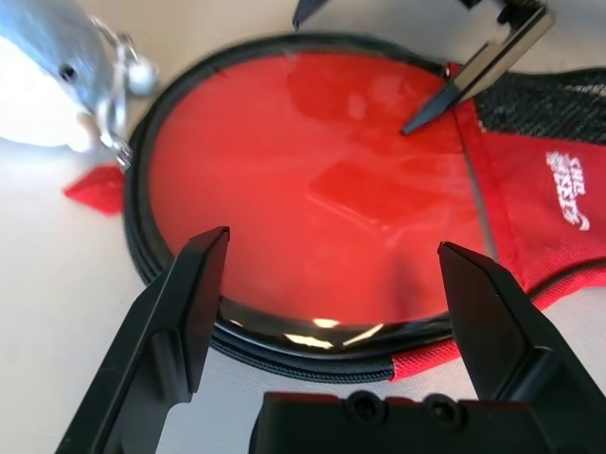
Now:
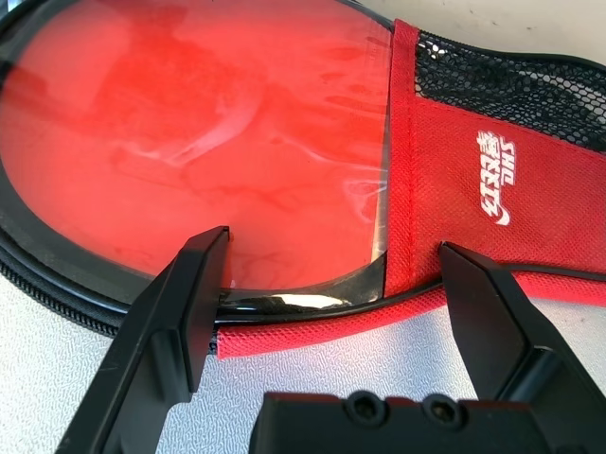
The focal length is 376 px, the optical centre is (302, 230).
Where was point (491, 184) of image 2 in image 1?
[568, 197]
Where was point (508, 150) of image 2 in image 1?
[575, 165]
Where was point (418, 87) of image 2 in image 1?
[482, 123]
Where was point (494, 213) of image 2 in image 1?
[576, 220]
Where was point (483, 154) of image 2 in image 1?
[555, 172]
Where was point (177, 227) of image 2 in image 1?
[324, 277]
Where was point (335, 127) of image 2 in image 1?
[423, 169]
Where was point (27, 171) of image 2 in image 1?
hidden
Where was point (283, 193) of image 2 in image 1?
[399, 234]
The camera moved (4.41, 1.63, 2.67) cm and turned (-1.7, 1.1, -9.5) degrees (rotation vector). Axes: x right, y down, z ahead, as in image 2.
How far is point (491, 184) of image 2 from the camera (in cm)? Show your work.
In image 1: (568, 197)
Lens distortion: small
Corrected for the turn = (568, 197) rotated by (1.7, -1.1, 9.5) degrees = (560, 230)
Shift in x = 560 - 491 = 69 px
Pixels from centre = 560 - 302 = 258 px
Depth = (focal length · move right - pixels from centre · move ahead) / shift = (376 · 4.41 - 258 · 2.67) / 69 = (1658.16 - 688.86) / 69 = 969.3 / 69 = 14.0 cm
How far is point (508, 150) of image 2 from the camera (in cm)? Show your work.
In image 1: (575, 165)
Lens distortion: small
Corrected for the turn = (575, 165) rotated by (1.7, -1.1, 9.5) degrees = (573, 200)
Shift in x = 573 - 508 = 65 px
Pixels from centre = 573 - 302 = 271 px
Depth = (focal length · move right - pixels from centre · move ahead) / shift = (376 · 4.41 - 271 · 2.67) / 65 = (1658.16 - 723.57) / 65 = 934.59 / 65 = 14.4 cm
